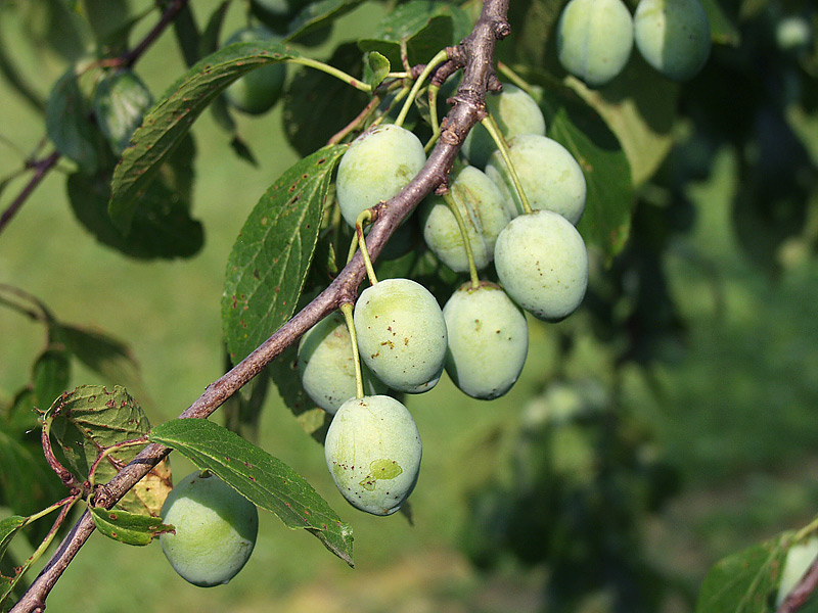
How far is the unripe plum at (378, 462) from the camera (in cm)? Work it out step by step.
Edge pixels: (374, 395), (374, 515)
Physical size ≈ 3.5 cm
Size in the image = 515 - 395 = 120 px
Focal length ≈ 2890 px
Distance = focal length × physical size / size in the image = 2890 × 3.5 / 120 = 84.3 cm
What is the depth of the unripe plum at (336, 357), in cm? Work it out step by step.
Edge pixels: (333, 312), (383, 393)
Physical size ≈ 2.8 cm
Size in the image = √((383 - 333)² + (393 - 312)²) = 95 px
Distance = focal length × physical size / size in the image = 2890 × 2.8 / 95 = 85.2 cm
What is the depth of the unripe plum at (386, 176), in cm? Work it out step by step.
Edge pixels: (337, 203), (420, 140)
Physical size ≈ 3.1 cm
Size in the image = √((420 - 337)² + (203 - 140)²) = 104 px
Distance = focal length × physical size / size in the image = 2890 × 3.1 / 104 = 86.1 cm
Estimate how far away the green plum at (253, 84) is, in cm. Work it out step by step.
Edge pixels: (255, 27), (255, 116)
Physical size ≈ 3.0 cm
Size in the image = 116 - 27 = 89 px
Distance = focal length × physical size / size in the image = 2890 × 3.0 / 89 = 97.4 cm
